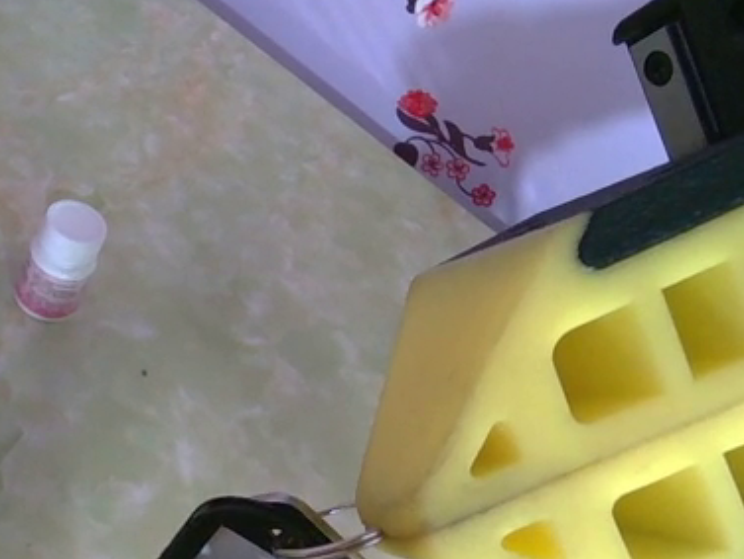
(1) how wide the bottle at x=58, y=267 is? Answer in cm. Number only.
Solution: 2.6
